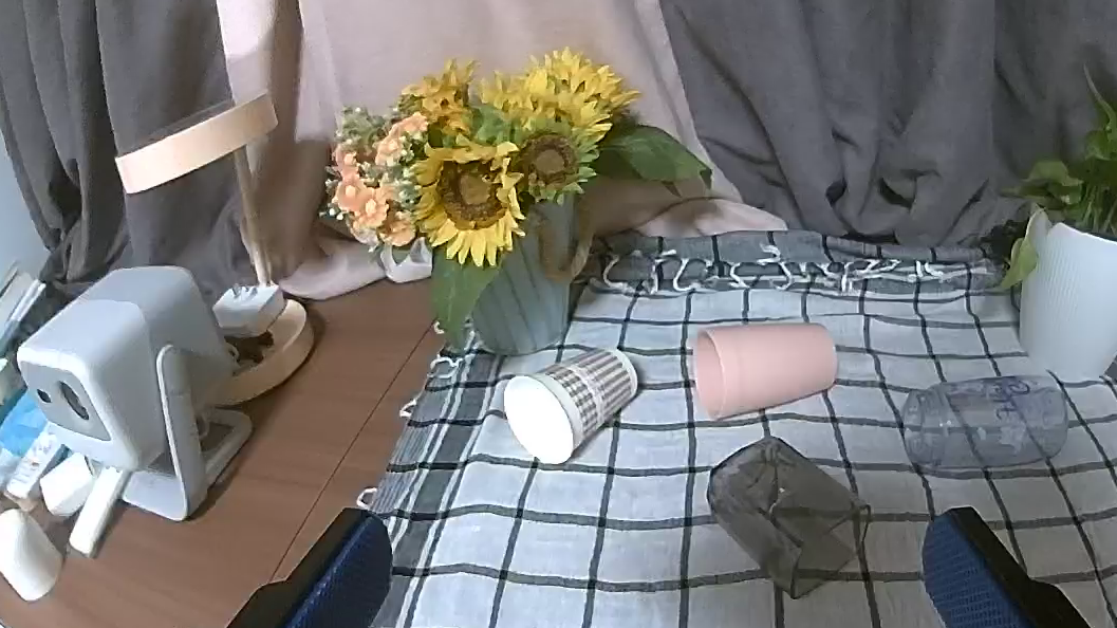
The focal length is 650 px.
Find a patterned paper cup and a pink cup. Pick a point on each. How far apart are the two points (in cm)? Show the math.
Patterned paper cup: at (570, 402), depth ~ 47.6 cm
Pink cup: at (765, 368), depth ~ 50.6 cm
Gap in the image plane ~ 15.2 cm
Depth gap = 50.6 - 47.6 = 3.0 cm
Total distance = sqrt(gap in the image plane**2 + depth gap**2) = sqrt(15.2**2 + 3.0**2) = 15.5 cm
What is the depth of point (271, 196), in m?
0.711
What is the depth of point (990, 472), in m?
0.456
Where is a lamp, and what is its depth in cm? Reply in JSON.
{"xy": [201, 144], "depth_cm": 46.2}
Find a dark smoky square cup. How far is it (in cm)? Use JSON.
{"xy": [786, 518], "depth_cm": 42.5}
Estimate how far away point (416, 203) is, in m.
0.450
